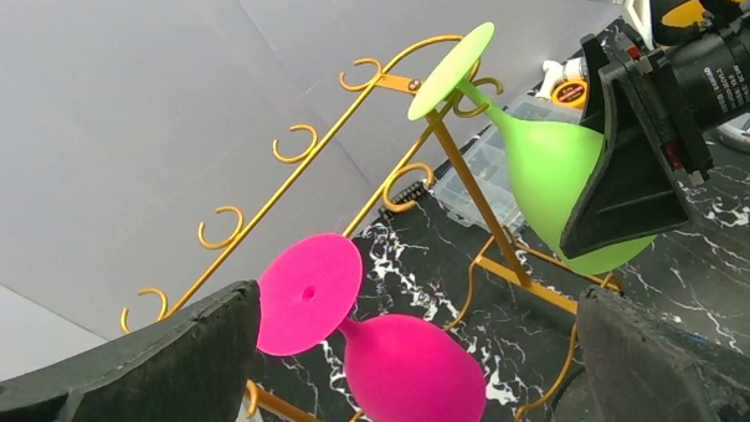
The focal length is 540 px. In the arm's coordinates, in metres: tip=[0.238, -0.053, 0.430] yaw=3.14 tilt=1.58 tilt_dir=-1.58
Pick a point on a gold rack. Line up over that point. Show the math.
Gold rack: pixel (304, 420)
Going straight down, the gripper lands: below the picture
Offset right in the picture ≈ -0.194 m
Offset up in the picture ≈ 0.072 m
Picture right, in the arm's axes = (cos(yaw), sin(yaw)) = (cos(3.14), sin(3.14)) = (-1.000, 0.002)
Picture up, in the arm's axes = (-sin(yaw), cos(yaw)) = (-0.002, -1.000)
Move = offset right · picture right + offset up · picture up = -0.194 · (-1.000, 0.002) + 0.072 · (-0.002, -1.000) = (0.194, -0.072) m
New position = tip + move = (0.238, -0.053) + (0.194, -0.072) = (0.432, -0.125) m
Length of the move = √(0.194² + (-0.072)²) = 0.207 m
Lined up before the move (within 0.02 m)? 0.207 ≥ 0.02, so no
